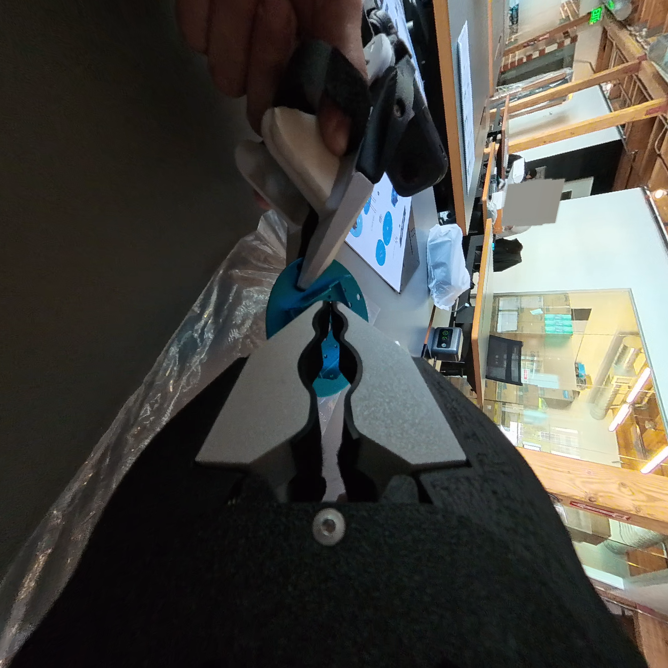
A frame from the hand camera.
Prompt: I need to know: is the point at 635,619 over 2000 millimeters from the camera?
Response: Yes.

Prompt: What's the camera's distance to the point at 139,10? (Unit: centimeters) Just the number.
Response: 13.9

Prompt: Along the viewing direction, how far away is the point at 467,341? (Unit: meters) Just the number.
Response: 1.719

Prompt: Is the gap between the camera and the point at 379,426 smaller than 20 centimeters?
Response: Yes.

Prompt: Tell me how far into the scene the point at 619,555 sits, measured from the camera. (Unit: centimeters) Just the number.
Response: 373.2

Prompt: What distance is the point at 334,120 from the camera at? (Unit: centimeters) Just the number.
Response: 13.1

